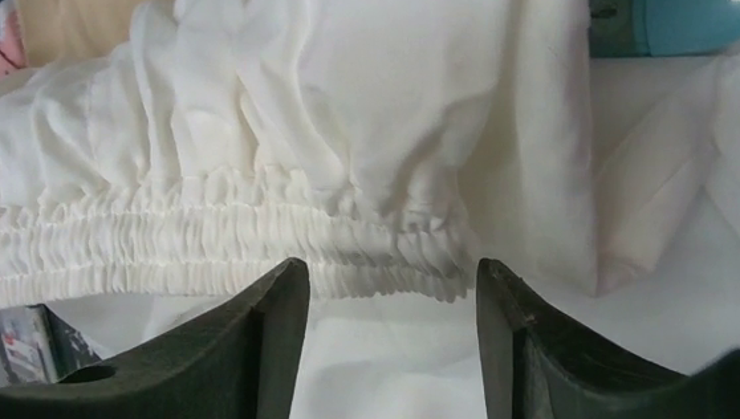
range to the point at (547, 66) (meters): 0.128
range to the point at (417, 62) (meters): 0.131
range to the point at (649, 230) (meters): 0.159
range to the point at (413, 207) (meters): 0.144
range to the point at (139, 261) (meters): 0.192
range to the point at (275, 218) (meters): 0.167
